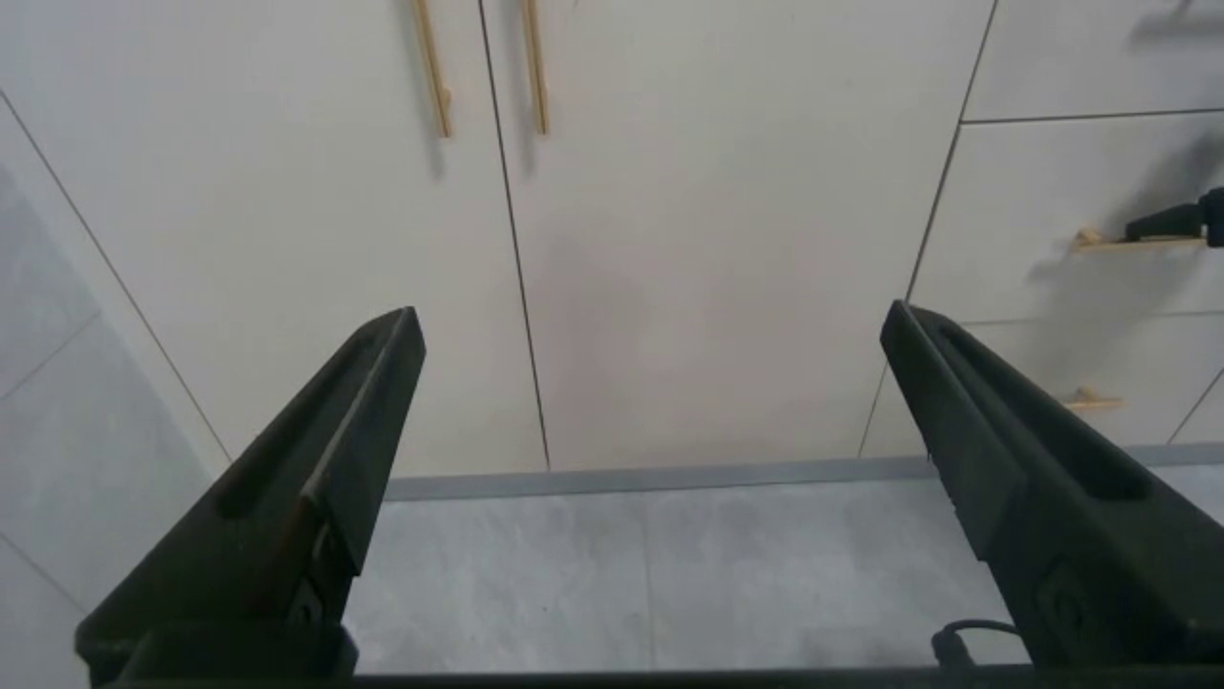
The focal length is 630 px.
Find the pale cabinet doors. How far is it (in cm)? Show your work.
Pixel: (727, 230)
Opposite edges: (521, 234), (920, 234)
Apparent size = 920 − 521 = 399 px
Physical size ≈ 40.2 cm
Distance from the camera = focal length × physical size / apparent size = 630 × 40.2 / 399 = 63.5 cm
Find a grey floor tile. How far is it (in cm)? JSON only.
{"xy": [670, 575], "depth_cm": 83.1}
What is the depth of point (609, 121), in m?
0.550
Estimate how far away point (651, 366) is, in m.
0.725
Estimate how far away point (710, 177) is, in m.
0.584
